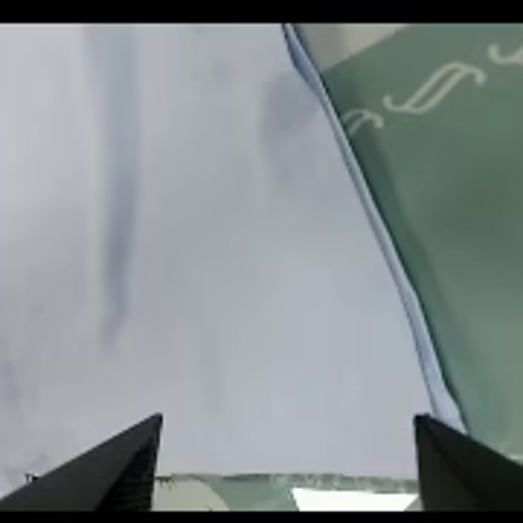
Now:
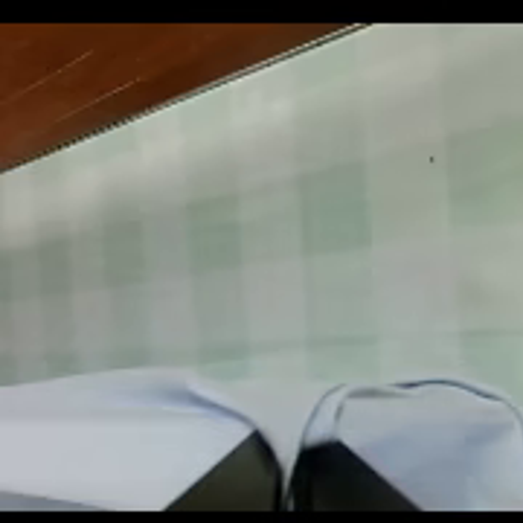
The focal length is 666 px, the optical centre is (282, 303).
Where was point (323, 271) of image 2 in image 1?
out of view
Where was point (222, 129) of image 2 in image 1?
out of view
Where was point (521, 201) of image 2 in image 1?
out of view
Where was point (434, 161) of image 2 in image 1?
out of view
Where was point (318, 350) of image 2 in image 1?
out of view
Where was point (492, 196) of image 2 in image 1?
out of view
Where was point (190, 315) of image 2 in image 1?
out of view
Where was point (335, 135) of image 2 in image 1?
out of view
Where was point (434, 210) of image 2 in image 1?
out of view
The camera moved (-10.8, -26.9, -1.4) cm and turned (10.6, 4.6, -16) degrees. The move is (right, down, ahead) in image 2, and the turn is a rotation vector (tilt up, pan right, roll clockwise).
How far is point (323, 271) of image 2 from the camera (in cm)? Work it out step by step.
In image 1: out of view, so can't triangulate
Estimated depth ≈ 32.0 cm
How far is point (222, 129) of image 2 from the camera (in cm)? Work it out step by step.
In image 1: out of view, so can't triangulate
Estimated depth ≈ 36.2 cm
